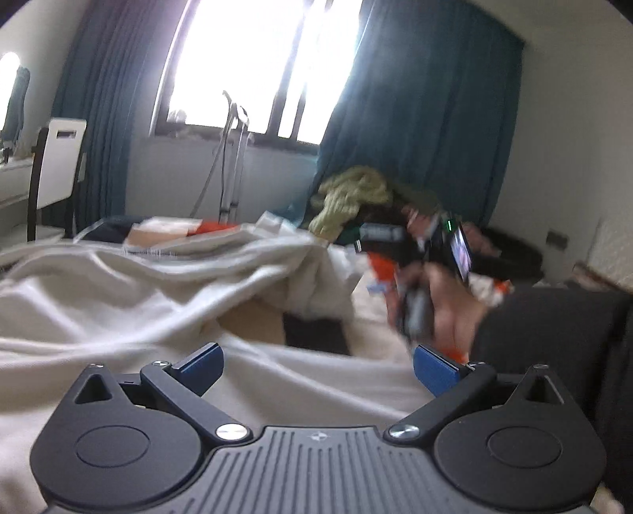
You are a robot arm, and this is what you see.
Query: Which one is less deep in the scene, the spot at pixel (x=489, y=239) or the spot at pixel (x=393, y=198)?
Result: spot at pixel (x=393, y=198)
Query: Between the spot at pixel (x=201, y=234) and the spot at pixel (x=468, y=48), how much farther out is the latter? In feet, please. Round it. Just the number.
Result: 3
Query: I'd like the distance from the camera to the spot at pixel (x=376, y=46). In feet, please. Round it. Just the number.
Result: 5
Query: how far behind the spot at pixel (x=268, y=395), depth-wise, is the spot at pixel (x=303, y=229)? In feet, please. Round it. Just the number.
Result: 4
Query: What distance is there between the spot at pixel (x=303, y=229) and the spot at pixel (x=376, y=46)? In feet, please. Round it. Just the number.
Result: 4
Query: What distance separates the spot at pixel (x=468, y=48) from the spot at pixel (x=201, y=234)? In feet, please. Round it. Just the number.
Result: 7
